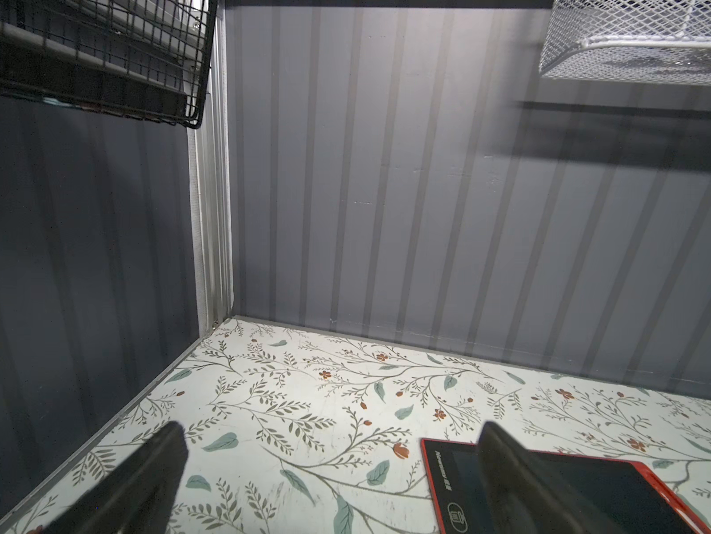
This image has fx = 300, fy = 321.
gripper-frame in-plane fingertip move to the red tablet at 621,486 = right by 10.5 in, down by 8.1 in
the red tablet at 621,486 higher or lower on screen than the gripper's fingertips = lower
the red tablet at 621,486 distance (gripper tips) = 13.8 in
